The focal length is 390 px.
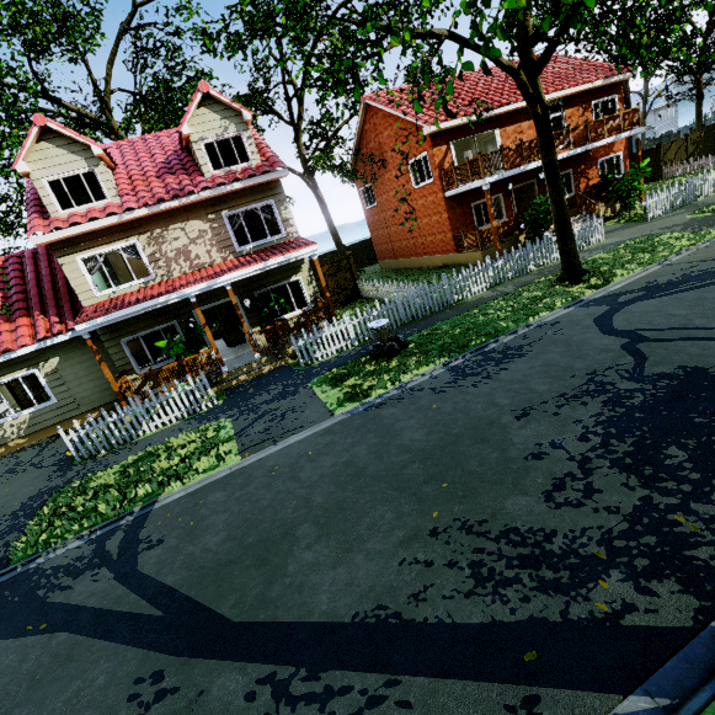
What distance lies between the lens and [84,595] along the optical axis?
5.98 m

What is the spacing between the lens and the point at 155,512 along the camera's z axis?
7.65 meters

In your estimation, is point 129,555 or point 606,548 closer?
point 606,548

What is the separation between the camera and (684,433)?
5.22 m

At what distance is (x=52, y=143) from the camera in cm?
1252

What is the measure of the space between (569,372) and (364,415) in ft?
13.9

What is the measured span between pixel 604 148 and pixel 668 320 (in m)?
19.7

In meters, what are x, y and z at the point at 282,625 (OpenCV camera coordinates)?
(-0.85, 3.04, 4.41)

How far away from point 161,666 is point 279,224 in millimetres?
13989

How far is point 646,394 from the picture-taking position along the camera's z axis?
6.26m

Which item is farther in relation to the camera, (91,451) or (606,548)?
(91,451)

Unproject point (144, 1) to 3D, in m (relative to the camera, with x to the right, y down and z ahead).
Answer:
(-13.37, -22.32, 25.28)

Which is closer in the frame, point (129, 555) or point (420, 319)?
point (129, 555)

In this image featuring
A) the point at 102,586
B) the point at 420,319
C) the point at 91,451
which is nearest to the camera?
the point at 102,586

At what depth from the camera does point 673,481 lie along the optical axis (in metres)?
4.57

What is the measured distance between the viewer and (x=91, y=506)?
27.9 feet

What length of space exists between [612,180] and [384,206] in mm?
12496

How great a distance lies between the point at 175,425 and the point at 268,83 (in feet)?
92.1

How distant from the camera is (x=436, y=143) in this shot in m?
19.0

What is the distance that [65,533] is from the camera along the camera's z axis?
794 centimetres

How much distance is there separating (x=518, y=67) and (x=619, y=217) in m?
12.8

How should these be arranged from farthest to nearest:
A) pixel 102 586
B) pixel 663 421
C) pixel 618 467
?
pixel 102 586 → pixel 663 421 → pixel 618 467

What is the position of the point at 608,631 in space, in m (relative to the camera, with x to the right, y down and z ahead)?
(2.18, 2.39, 3.36)
